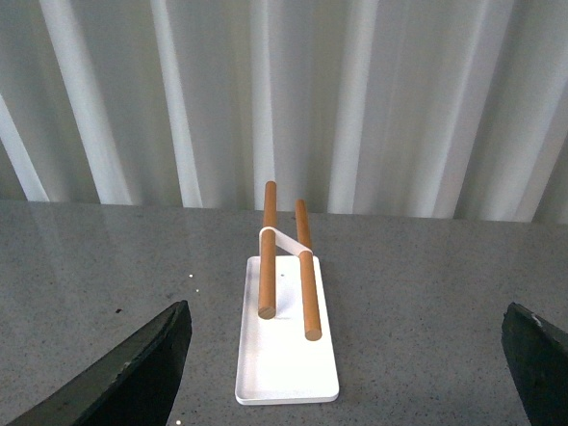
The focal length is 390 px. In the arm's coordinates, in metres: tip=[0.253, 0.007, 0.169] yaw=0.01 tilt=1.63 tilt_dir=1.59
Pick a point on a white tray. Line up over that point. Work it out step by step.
White tray: pixel (283, 368)
Where the gripper would land: below the picture
Offset right in the picture ≈ -0.029 m
Offset up in the picture ≈ 0.227 m
Picture right, in the arm's axes = (cos(yaw), sin(yaw)) = (cos(0.01), sin(0.01)) = (1.000, 0.010)
Picture up, in the arm's axes = (-sin(yaw), cos(yaw)) = (-0.010, 1.000)
Move = offset right * picture right + offset up * picture up = -0.029 * (1.000, 0.010) + 0.227 * (-0.010, 1.000) = (-0.031, 0.227) m
Target = tip + move = (0.253, 0.007) + (-0.031, 0.227) = (0.222, 0.234) m
Distance to move = sqrt((-0.031)^2 + 0.227^2) = 0.229 m
Lined up to begin with (within 0.02 m)? 0.229 >= 0.02, so no
